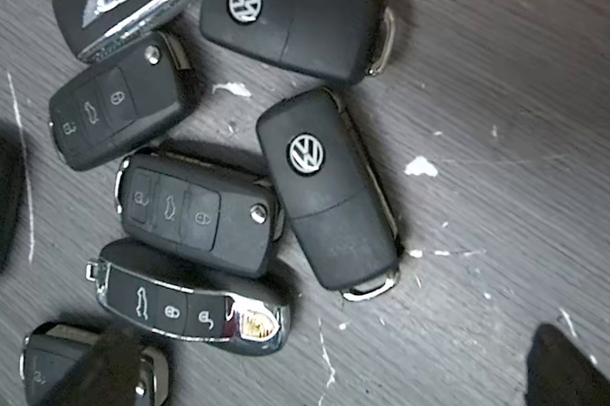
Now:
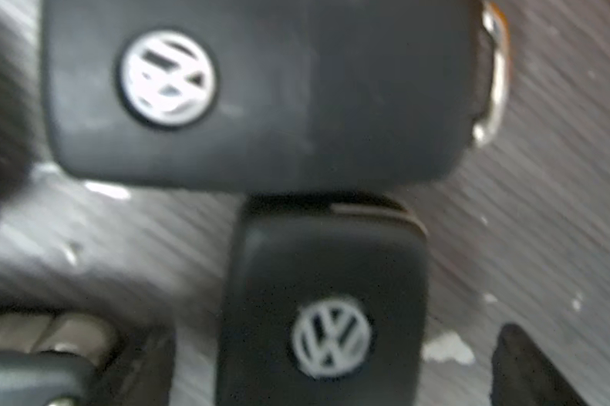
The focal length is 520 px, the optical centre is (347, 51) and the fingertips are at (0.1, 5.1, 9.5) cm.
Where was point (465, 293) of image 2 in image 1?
[423, 131]
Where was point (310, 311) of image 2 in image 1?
[295, 141]
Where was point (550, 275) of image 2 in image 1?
[472, 115]
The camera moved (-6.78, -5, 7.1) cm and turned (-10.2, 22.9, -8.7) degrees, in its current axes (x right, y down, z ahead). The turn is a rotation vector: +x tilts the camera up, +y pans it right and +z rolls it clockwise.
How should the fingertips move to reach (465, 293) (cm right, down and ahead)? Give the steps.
Match in image 1: (423, 131)
Lens distortion: small
With the camera's turn undone = (423, 131) rotated by (10.2, -22.9, 8.7) degrees = (206, 32)
Disparity in y = 32 − 293 = -261 px
Pixels from centre = 32 − 51 = -19 px
Depth = (focal length × move down − pixels from centre × move ahead) / disparity = (520 × (-5) − (-19) × 7.1) / (-261) = (-2600 − (-134.9)) / (-261) = -2465.1 / (-261) = 9.4 cm
Right of the camera ≈ 2.1 cm
Down from the camera ≈ 4.1 cm
Offset = (right, down, depth) − fingertips = (2.1, 4.1, 9.4) − (0.1, 5.1, 9.5) = (2.0, -1.0, -0.1) cm
Would closing now pinch that exact spot? maybe
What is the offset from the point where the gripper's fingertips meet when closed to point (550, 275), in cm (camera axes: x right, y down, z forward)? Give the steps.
Match in image 1: (472, 115)
Lens distortion: small
With the camera's turn undone = (472, 115) rotated by (10.2, -22.9, 8.7) degrees = (257, 23)
Disparity in x = 257 − 550 = -293 px
Pixels from centre = 257 − 347 = -90 px
Depth = (focal length × move right − pixels from centre × move ahead) / disparity = (520 × (-6.78) − (-90) × 7.1) / (-293) = (-3525.6 − (-639)) / (-293) = -2886.6 / (-293) = 9.9 cm
Right of the camera ≈ 3.9 cm
Down from the camera ≈ 4.0 cm
Offset = (right, down, depth) − fingertips = (3.9, 4.0, 9.9) − (0.1, 5.1, 9.5) = (3.8, -1.1, 0.4) cm
Would closing now pinch that exact spot? maybe
